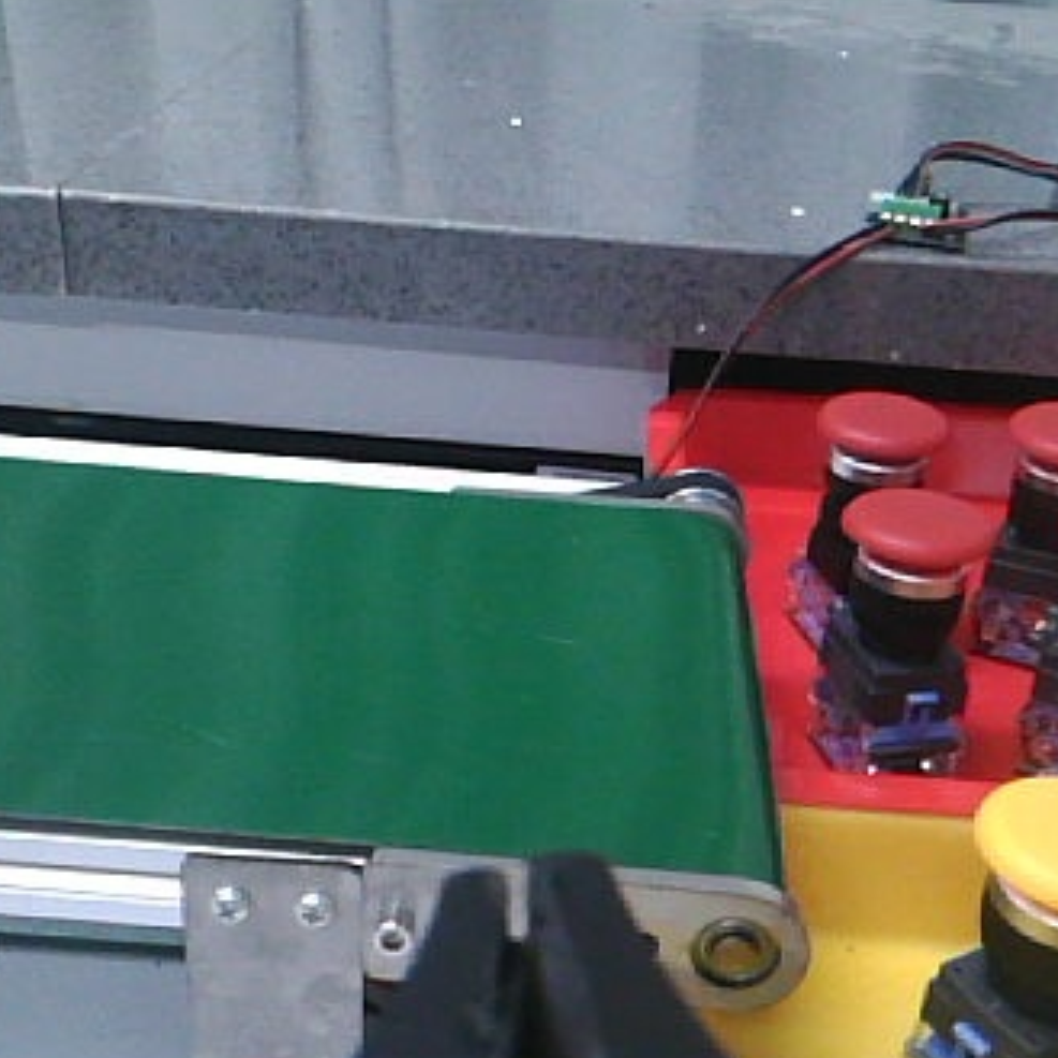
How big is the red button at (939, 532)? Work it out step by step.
Physical size ≈ 3.7 cm
Edges: (847, 532), (995, 532)
Apparent size = 995 − 847 = 148 px
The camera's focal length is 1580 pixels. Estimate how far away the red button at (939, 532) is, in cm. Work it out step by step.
Distance from the camera = focal length × physical size / apparent size = 1580 × 3.7 / 148 = 39.5 cm
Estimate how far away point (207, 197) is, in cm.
56.1
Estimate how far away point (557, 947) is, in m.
0.10
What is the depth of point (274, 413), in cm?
60.7
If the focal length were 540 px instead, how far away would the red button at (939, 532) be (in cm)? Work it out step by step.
Distance from the camera = focal length × physical size / apparent size = 540 × 3.7 / 148 = 13.5 cm
